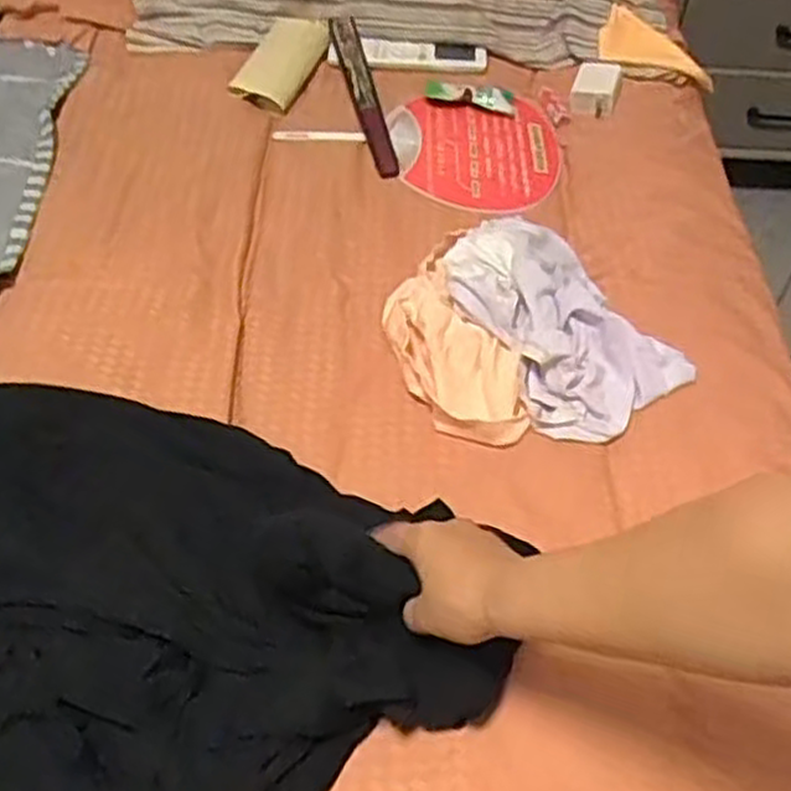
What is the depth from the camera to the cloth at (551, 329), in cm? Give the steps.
Opposite edges: (457, 238), (639, 411)
Actual size across the view ~ 22.9 cm
Apparent size = sqrt((639 - 457)**2 + (411 - 238)**2) = 251 px
Focal length ~ 880 px
Depth = focal length * actual size / apparent size = 880 * 22.9 / 251 = 80.3 cm
